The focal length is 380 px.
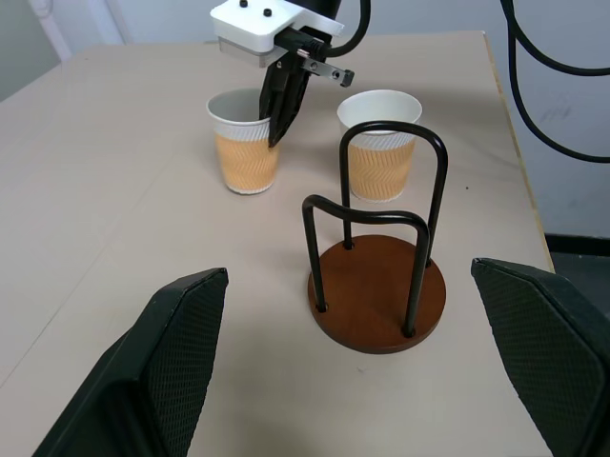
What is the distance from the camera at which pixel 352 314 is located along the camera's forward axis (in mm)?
270

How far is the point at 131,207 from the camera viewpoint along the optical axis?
0.39 metres

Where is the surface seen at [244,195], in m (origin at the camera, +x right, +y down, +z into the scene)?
(-0.061, -0.035, 0.378)

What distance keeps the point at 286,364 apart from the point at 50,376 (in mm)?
175

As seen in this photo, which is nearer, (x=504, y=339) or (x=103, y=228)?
(x=504, y=339)

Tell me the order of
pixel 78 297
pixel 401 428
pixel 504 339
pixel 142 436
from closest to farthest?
1. pixel 142 436
2. pixel 504 339
3. pixel 401 428
4. pixel 78 297

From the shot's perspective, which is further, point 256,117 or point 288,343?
point 256,117

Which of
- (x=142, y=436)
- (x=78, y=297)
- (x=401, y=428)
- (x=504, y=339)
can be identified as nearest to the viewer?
(x=142, y=436)

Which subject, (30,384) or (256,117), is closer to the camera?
(30,384)

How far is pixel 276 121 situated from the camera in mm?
327

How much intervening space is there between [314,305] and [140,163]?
0.938 feet

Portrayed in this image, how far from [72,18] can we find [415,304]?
0.96 m

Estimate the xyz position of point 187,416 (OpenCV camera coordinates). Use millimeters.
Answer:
(-23, 37, 74)

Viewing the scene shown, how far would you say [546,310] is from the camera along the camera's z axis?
0.07 metres

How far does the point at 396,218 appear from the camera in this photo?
0.615 feet

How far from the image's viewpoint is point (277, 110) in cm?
32.1

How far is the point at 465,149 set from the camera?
38.9 cm

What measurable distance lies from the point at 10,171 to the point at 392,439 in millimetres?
520

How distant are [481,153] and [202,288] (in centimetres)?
37.1

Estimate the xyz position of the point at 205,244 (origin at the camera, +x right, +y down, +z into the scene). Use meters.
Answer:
(-0.090, 0.013, 0.341)

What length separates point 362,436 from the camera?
0.22 metres

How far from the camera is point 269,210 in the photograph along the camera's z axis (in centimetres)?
35.9

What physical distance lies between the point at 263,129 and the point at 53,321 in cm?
23.6
